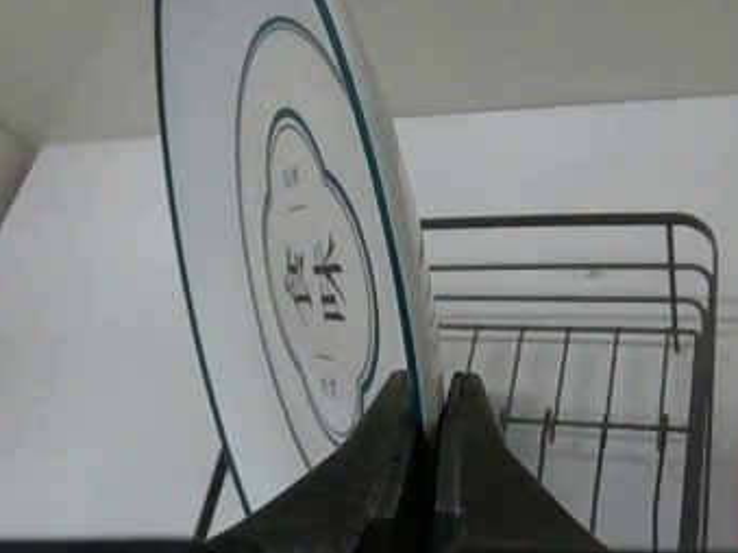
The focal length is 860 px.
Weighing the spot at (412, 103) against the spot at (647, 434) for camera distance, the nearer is the spot at (647, 434).
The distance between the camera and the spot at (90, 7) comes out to 68 centimeters.
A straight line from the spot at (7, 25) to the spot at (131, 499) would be 40 centimeters long.
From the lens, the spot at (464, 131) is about 66 centimeters away.
